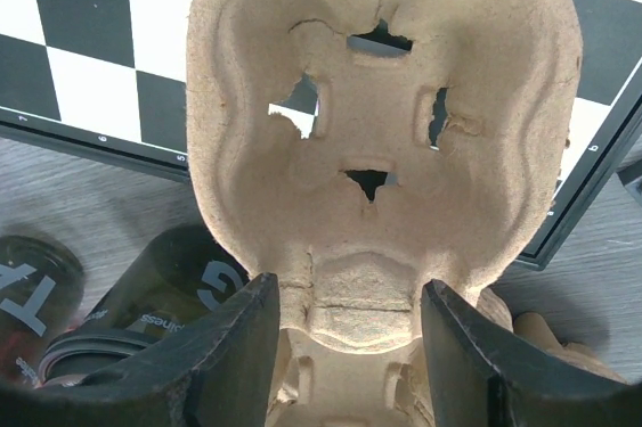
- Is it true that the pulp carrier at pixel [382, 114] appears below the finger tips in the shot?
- No.
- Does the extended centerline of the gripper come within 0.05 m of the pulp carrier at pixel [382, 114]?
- Yes.
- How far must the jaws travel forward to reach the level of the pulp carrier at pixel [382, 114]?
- Approximately 4.6 cm.
